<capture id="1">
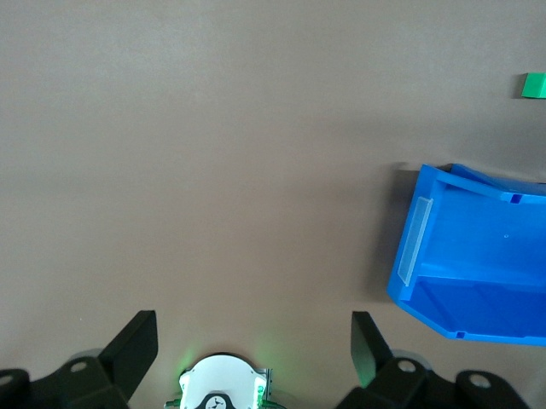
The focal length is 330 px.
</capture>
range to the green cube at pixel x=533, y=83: 486 millimetres
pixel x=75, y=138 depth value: 529 millimetres
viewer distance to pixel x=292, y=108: 514 millimetres
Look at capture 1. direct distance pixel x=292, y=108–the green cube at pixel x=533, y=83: 359 millimetres
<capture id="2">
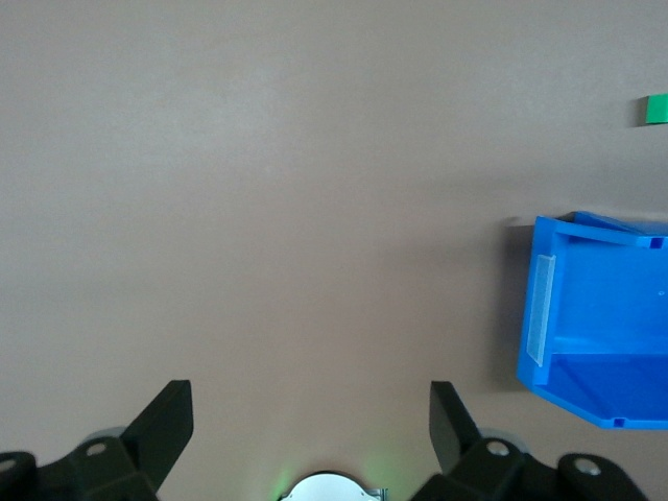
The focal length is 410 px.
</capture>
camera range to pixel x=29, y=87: 548 millimetres
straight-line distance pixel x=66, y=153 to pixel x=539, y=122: 653 millimetres
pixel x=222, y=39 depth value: 520 millimetres
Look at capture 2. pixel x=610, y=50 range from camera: 503 millimetres
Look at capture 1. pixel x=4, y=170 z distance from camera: 548 millimetres
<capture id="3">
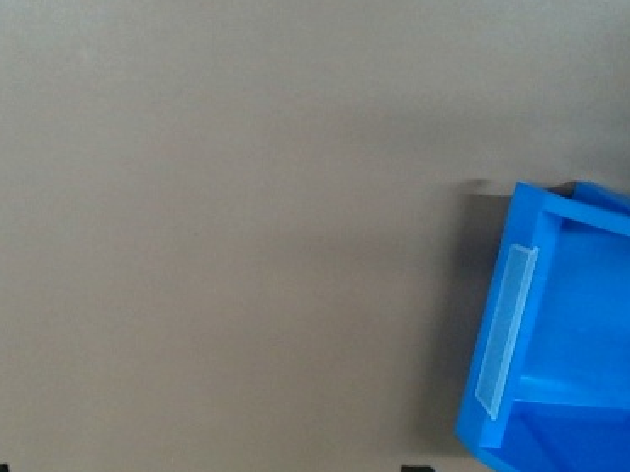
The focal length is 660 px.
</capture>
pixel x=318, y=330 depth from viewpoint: 612 millimetres
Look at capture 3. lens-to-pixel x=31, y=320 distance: 579 millimetres
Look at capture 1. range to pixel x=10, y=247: 600 millimetres
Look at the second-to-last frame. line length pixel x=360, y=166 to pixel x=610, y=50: 342 millimetres
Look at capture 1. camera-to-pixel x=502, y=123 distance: 523 millimetres
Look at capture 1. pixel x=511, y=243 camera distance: 601 millimetres
